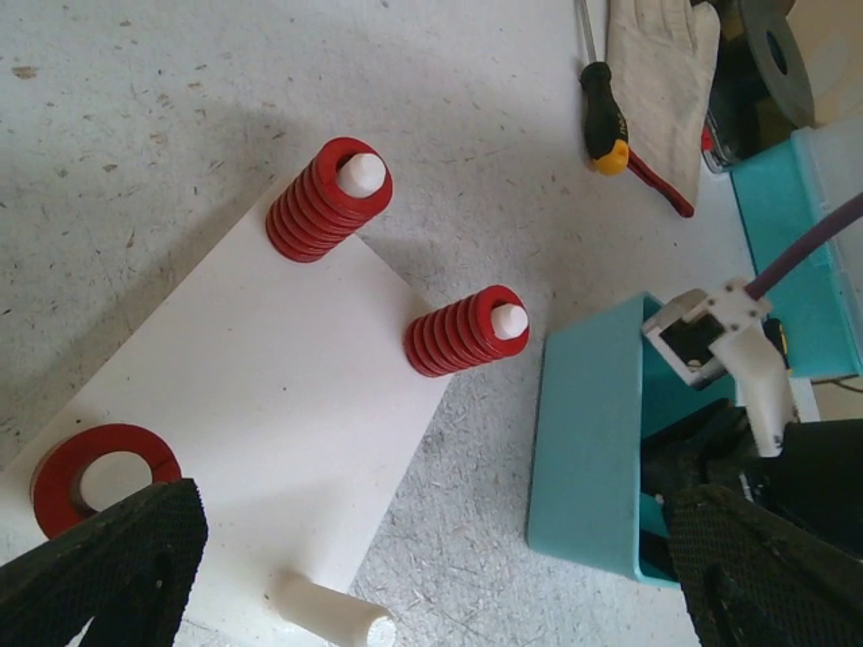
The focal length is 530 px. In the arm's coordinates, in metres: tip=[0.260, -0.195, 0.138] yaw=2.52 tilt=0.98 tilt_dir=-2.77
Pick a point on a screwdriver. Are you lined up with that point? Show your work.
Screwdriver: at (607, 138)
Going straight down, the gripper lands at: (230, 512)
Offset right in the image ≈ 0.245 m
Offset up in the image ≈ 0.269 m
Image right, in the arm's axes = (cos(yaw), sin(yaw)) = (cos(2.52), sin(2.52)) = (-0.813, 0.582)
Image up, in the arm's axes = (-sin(yaw), cos(yaw)) = (-0.582, -0.813)
Move = offset right × image right + offset up × image up = 0.245 × (-0.813, 0.582) + 0.269 × (-0.582, -0.813) = (-0.356, -0.076) m
Target = tip + move = (0.260, -0.195) + (-0.356, -0.076) = (-0.096, -0.271) m
Distance to move = √((-0.356)² + (-0.076)²) = 0.364 m
Lined up (within 0.02 m)? 0.364 ≥ 0.02, so no
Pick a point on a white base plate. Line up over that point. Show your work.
White base plate: at (271, 374)
Going straight down, the gripper lands at: (230, 512)
Offset right in the image ≈ 0.009 m
Offset up in the image ≈ 0.051 m
Image right, in the arm's axes = (cos(yaw), sin(yaw)) = (cos(2.52), sin(2.52)) = (-0.813, 0.582)
Image up, in the arm's axes = (-sin(yaw), cos(yaw)) = (-0.582, -0.813)
Move = offset right × image right + offset up × image up = 0.009 × (-0.813, 0.582) + 0.051 × (-0.582, -0.813) = (-0.037, -0.036) m
Target = tip + move = (0.260, -0.195) + (-0.037, -0.036) = (0.223, -0.231) m
Distance to move = √((-0.037)² + (-0.036)²) = 0.052 m
Lined up already (within 0.02 m)? 0.052 ≥ 0.02, so no
